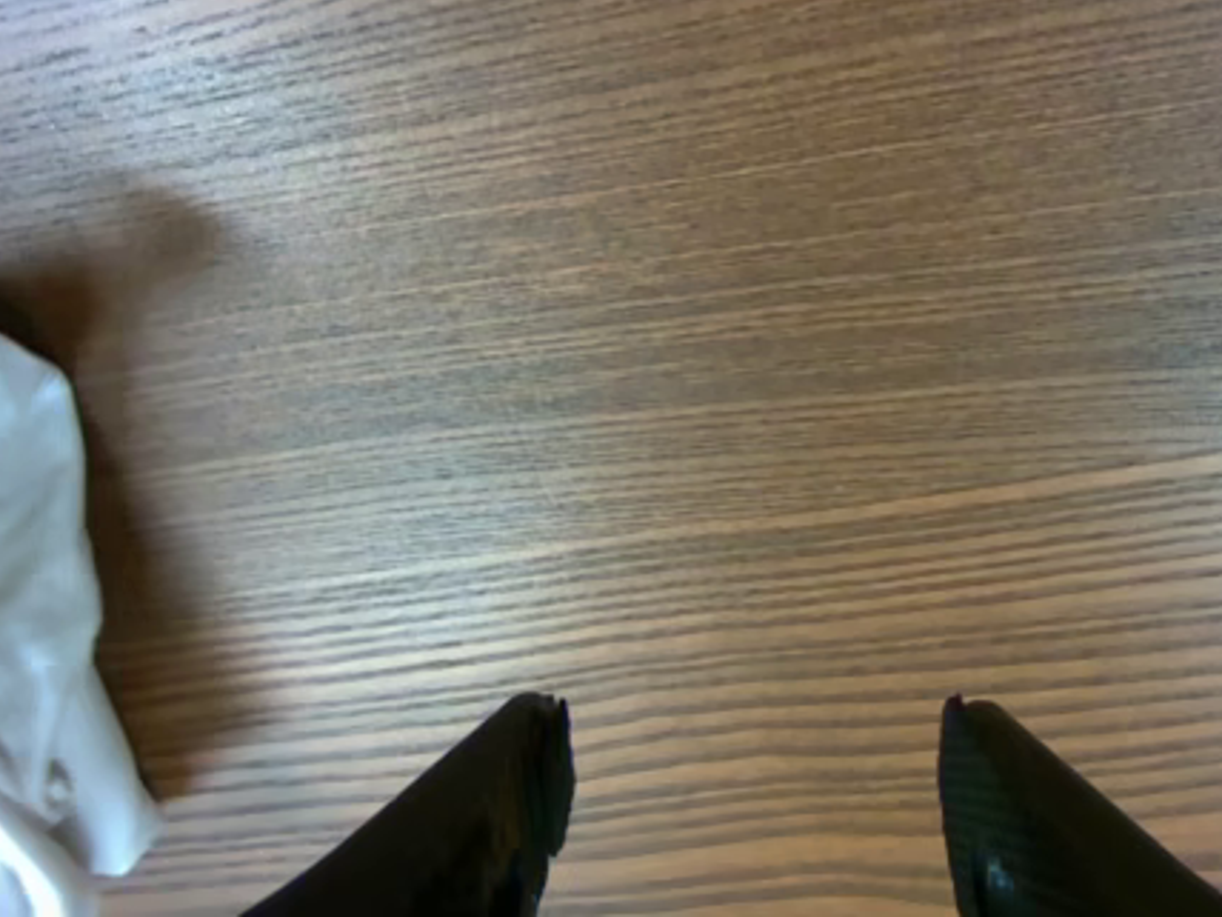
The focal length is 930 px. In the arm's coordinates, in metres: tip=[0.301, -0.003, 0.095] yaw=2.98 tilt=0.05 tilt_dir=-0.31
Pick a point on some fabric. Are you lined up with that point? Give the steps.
Fabric: at (4, 807)
Spot straight below the gripper: (782, 355)
Gap right in the picture ≈ -0.186 m
Gap up in the picture ≈ -0.112 m
Picture right, in the arm's axes = (cos(yaw), sin(yaw)) = (cos(2.98), sin(2.98)) = (-0.987, 0.161)
Picture up, in the arm's axes = (-sin(yaw), cos(yaw)) = (-0.161, -0.987)
Move = gap right × picture right + gap up × picture up = -0.186 × (-0.987, 0.161) + (-0.112) × (-0.161, -0.987) = (0.202, 0.081) m
Goal = tip + move = (0.301, -0.003) + (0.202, 0.081) = (0.503, 0.078) m
Length of the move = √(0.202² + 0.081²) = 0.218 m
Lined up (within 0.02 m)? 0.218 ≥ 0.02, so no
